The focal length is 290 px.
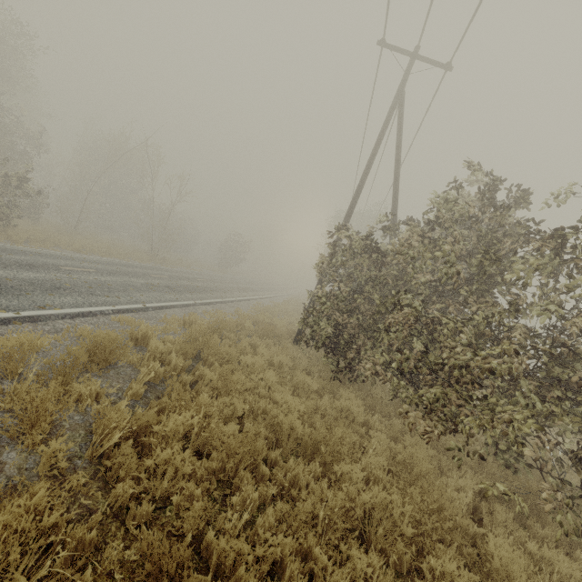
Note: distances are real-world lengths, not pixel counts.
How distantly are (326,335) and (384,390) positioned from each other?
91.6 inches

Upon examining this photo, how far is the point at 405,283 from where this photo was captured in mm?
8453

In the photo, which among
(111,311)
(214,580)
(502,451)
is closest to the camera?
(214,580)

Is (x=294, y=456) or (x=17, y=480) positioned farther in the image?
(x=294, y=456)

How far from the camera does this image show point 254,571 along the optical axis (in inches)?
100

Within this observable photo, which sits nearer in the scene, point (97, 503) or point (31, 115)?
point (97, 503)

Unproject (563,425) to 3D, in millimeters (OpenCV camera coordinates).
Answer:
(4903, 2415, 5238)

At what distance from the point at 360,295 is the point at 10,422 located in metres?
7.06

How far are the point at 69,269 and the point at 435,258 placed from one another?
38.7 ft

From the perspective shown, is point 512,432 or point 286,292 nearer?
point 512,432

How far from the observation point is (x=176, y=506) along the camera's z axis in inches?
122

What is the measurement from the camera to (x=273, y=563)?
2904mm

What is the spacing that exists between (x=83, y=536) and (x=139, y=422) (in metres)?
1.26

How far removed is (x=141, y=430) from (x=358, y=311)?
6022mm

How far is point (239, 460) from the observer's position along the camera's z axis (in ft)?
12.4

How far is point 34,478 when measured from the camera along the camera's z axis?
282 centimetres

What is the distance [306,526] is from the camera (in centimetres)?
315

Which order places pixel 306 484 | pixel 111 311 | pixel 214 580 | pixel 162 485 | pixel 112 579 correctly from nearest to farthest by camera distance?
1. pixel 112 579
2. pixel 214 580
3. pixel 162 485
4. pixel 306 484
5. pixel 111 311

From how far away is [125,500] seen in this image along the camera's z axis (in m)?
2.95

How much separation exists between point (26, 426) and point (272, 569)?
117 inches

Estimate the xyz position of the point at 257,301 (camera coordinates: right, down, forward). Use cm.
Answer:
(-243, 77, 2130)
